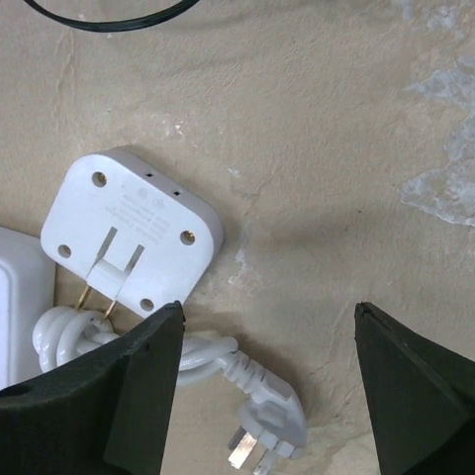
which way from the white plug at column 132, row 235 is the gripper in the image, left or right?
Answer: right
Would a 8.5 centimetres forward shift leave the gripper's fingertips short of the white plug?
Answer: No
